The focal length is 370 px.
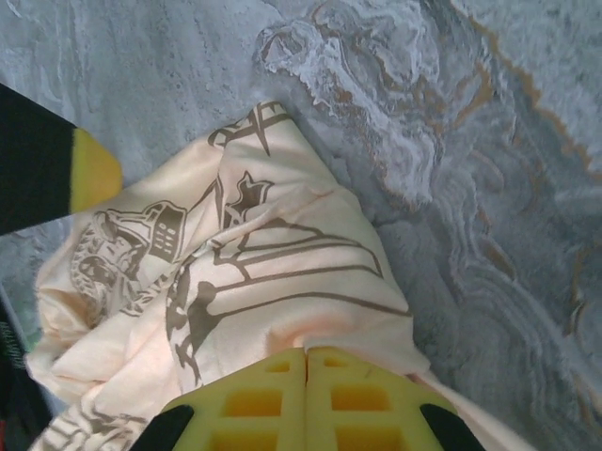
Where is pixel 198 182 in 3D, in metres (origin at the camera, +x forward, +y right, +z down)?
(0.176, -0.050, -0.021)

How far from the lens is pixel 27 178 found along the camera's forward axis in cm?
13.3

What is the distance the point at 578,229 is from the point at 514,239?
0.017 m

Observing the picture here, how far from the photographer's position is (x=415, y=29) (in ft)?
0.427

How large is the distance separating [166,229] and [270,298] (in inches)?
3.46

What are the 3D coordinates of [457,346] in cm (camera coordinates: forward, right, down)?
(12.5, 5.3, 4.1)

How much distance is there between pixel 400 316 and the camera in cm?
11.1

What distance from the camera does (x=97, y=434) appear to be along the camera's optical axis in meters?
0.170

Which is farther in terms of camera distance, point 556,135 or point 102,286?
point 102,286

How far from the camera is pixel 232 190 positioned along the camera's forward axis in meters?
0.151

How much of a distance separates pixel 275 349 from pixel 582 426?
3.72 inches

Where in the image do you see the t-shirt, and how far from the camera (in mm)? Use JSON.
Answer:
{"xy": [273, 272], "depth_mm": 119}

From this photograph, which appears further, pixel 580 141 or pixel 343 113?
pixel 343 113

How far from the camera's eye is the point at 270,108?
153mm

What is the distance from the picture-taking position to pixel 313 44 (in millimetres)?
150

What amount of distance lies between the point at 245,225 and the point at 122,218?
0.295ft

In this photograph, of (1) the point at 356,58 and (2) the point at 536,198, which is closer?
(2) the point at 536,198

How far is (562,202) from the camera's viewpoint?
11.0cm
